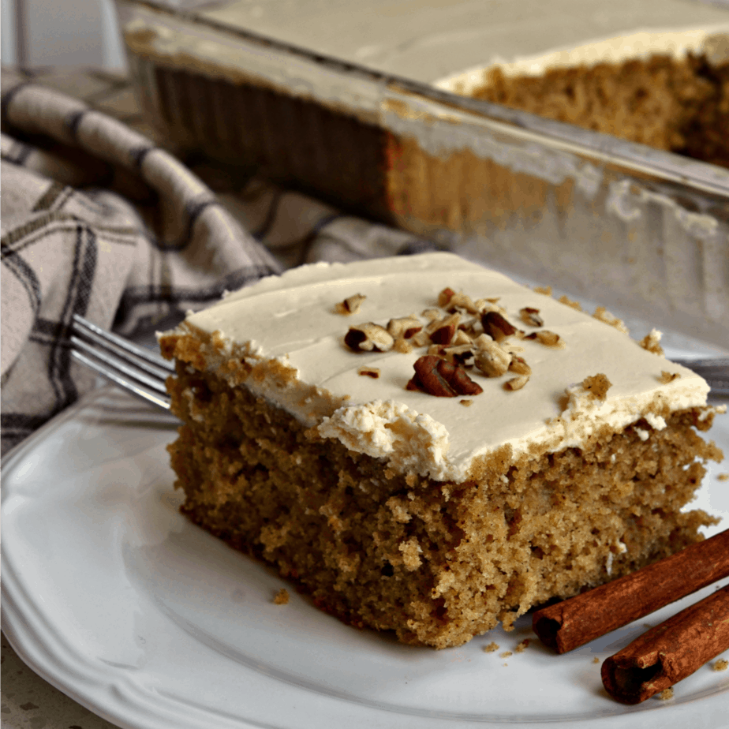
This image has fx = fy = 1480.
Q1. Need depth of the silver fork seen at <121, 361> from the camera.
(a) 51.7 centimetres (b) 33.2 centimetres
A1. (b)

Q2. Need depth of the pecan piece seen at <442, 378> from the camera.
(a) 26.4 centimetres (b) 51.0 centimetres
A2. (a)

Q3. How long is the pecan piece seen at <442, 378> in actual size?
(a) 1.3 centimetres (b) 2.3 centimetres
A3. (a)

